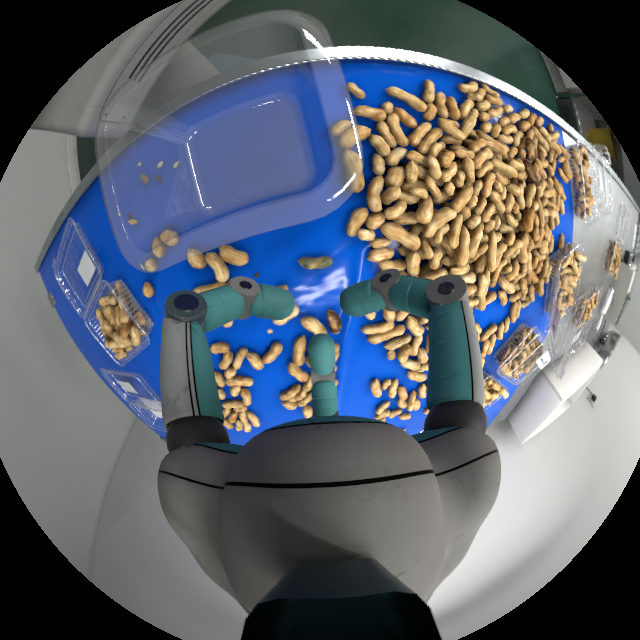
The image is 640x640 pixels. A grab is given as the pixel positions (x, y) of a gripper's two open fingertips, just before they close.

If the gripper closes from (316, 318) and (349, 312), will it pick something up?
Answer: Yes

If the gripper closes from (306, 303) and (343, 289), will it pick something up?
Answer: No

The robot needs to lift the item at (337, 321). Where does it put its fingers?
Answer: [[319, 321], [347, 315]]

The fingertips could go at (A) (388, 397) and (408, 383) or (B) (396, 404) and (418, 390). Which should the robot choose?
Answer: A

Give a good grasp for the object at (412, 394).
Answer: [[365, 390], [410, 383]]

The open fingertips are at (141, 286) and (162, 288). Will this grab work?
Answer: Yes

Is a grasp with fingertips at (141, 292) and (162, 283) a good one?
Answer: Yes

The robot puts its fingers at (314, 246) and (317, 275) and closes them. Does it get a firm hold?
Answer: Yes

